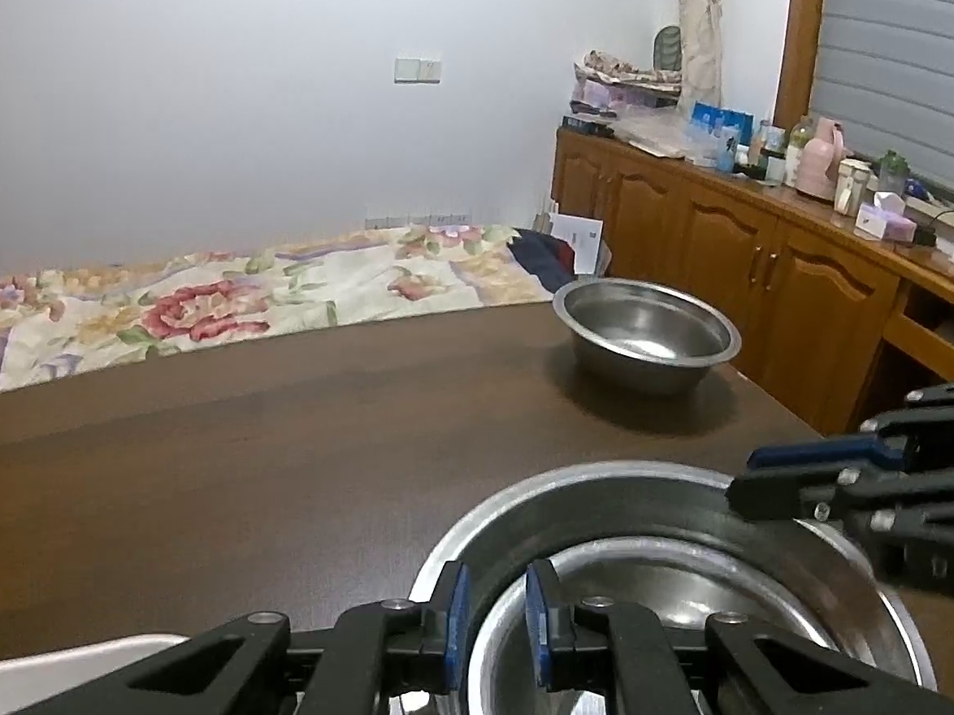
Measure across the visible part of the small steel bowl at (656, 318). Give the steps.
True size ≈ 10.9 cm
Opposite edges: (558, 314), (730, 360)
Size in pixels = √((730 - 558)² + (360 - 314)²) = 178 px
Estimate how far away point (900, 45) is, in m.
1.158
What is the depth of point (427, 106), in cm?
185.6
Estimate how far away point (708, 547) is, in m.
0.207
